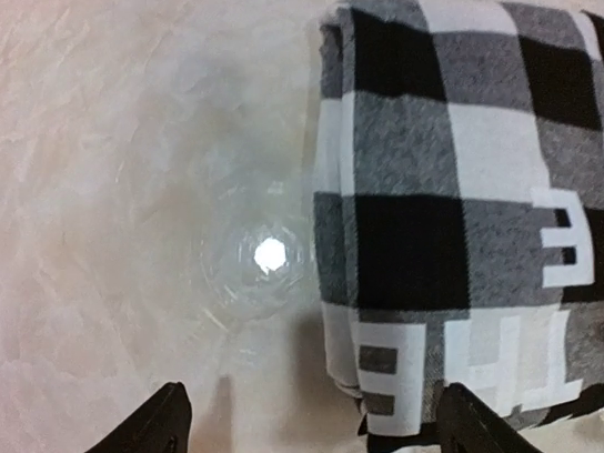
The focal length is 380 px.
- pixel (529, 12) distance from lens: 13 cm
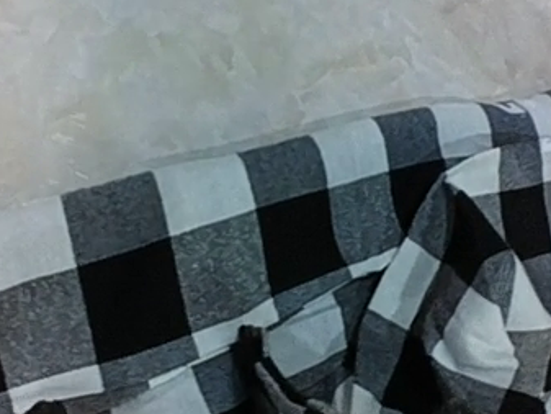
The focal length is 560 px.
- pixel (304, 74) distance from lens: 28 cm
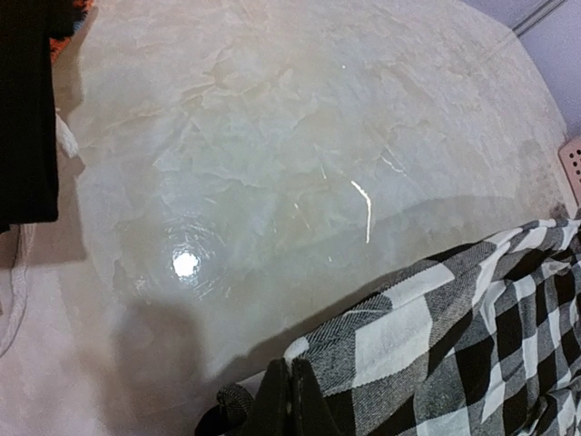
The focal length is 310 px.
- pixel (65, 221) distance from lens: 12 cm
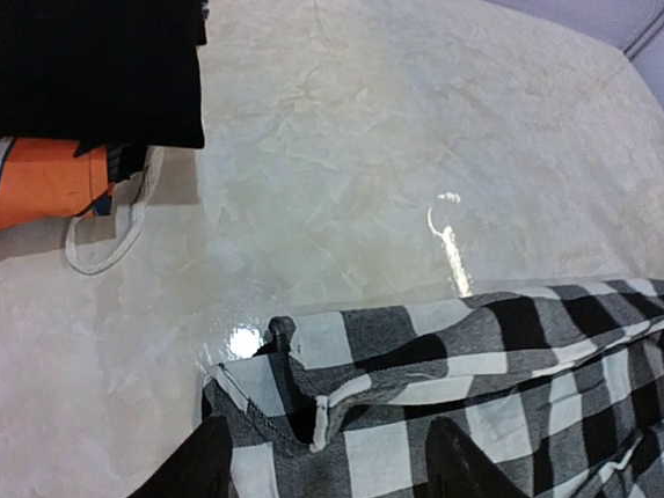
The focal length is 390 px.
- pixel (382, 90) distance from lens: 31 cm
